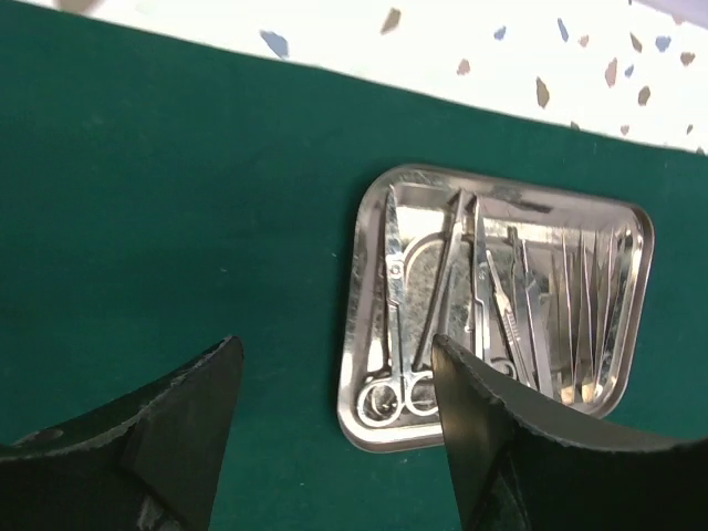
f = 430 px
State whether the ringed scissors @ (396,332) appears left or right of the gripper.
Right.
